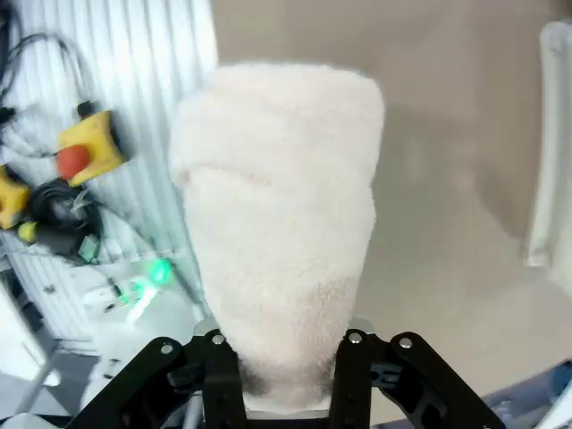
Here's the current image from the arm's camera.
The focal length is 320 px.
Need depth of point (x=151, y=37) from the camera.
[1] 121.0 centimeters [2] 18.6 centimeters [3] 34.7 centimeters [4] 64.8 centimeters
3
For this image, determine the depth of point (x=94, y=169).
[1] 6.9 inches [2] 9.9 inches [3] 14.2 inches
3
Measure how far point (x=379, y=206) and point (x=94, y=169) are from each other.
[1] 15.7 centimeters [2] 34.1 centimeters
2
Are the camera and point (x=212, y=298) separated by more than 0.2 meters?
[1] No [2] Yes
1
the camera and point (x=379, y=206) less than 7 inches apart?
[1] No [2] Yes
1
